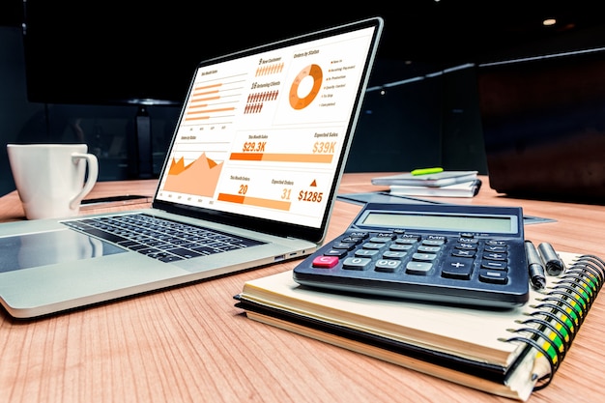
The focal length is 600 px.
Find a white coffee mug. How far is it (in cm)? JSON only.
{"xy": [52, 177], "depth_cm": 74.3}
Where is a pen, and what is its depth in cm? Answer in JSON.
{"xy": [534, 266], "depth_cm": 44.1}
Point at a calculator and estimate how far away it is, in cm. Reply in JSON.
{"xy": [426, 255], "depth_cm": 43.7}
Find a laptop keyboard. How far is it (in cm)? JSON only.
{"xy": [159, 237], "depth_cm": 60.1}
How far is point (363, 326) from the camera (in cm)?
38.7
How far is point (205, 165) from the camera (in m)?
0.749
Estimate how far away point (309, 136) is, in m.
0.623
